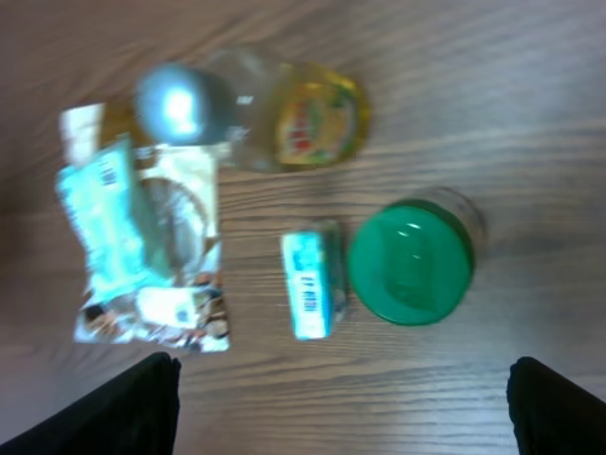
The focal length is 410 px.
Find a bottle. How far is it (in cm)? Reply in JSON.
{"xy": [270, 105], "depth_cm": 18.3}
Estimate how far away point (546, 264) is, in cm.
26.6
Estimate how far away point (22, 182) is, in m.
0.451
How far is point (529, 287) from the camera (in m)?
0.272
